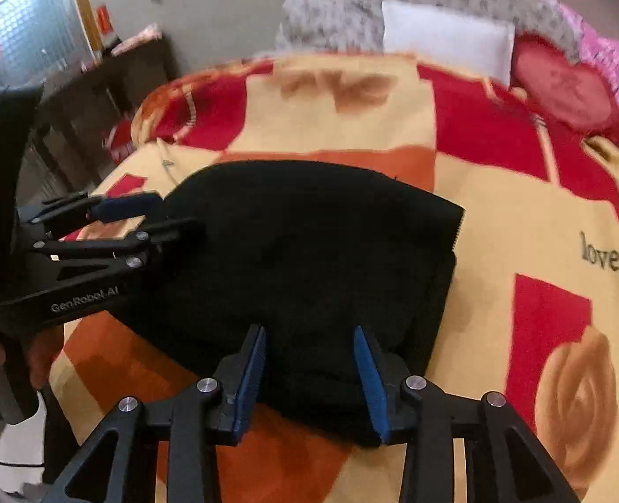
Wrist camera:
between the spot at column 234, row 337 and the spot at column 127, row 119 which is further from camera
the spot at column 127, row 119

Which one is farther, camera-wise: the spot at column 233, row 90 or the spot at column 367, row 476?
the spot at column 233, row 90

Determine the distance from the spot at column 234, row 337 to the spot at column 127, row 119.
about 188.1 centimetres

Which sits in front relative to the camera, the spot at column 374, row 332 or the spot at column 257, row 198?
the spot at column 374, row 332

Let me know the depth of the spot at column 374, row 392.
about 7.9 centimetres

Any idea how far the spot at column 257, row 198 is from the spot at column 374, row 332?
about 10.4 centimetres

